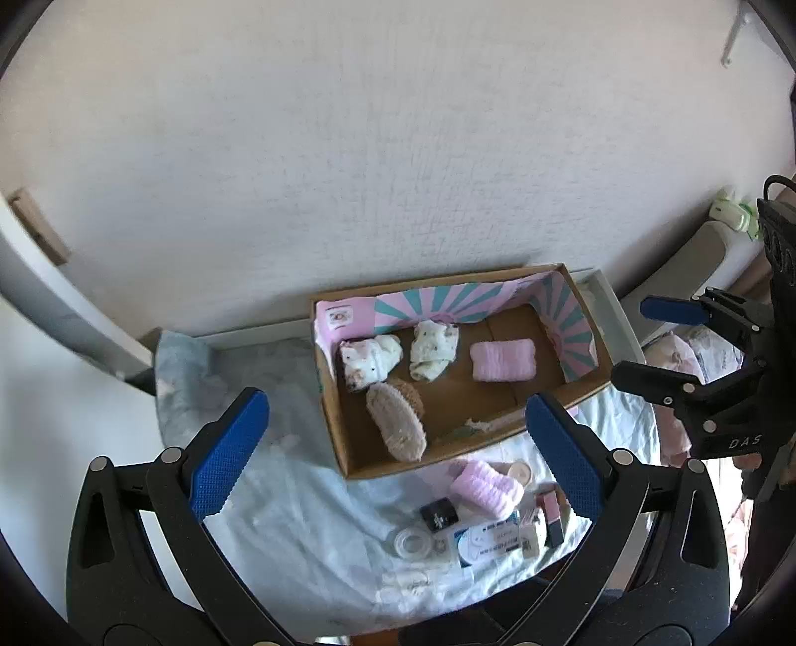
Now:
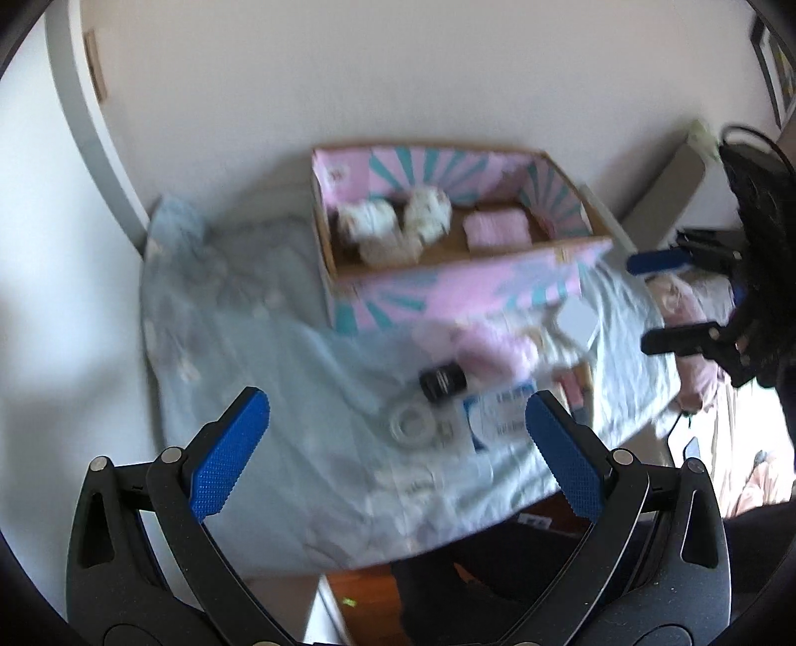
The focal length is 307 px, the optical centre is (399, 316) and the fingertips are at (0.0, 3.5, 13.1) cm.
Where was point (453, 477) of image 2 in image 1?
[443, 578]
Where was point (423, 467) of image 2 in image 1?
[420, 571]
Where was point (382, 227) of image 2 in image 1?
[388, 373]
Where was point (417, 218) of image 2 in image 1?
[424, 359]
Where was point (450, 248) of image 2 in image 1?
[455, 377]
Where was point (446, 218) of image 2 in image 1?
[452, 351]
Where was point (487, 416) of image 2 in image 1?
[473, 543]
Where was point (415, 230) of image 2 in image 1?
[421, 372]
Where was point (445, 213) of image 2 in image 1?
[452, 347]
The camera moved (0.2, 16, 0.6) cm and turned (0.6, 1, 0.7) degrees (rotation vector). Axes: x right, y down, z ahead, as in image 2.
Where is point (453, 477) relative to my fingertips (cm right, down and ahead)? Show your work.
In image 1: (443, 578)
Lens distortion: too large to triangulate
Depth by eye ≈ 24.6 cm
Right of the camera ≈ 4.9 cm
Down from the camera ≈ 14.6 cm
From the fingertips = (right, down, depth) - fingertips = (4.9, 14.6, 24.6) - (0.0, 3.5, 13.1) = (4.9, 11.1, 11.5) cm
Between the fingers? no
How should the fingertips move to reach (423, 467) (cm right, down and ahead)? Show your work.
In image 1: (420, 571)
Lens distortion: too large to triangulate
Depth by eye ≈ 24.8 cm
Right of the camera ≈ 2.1 cm
Down from the camera ≈ 13.4 cm
From the fingertips = (right, down, depth) - fingertips = (2.1, 13.4, 24.8) - (0.0, 3.5, 13.1) = (2.1, 9.9, 11.7) cm
Between the fingers? no
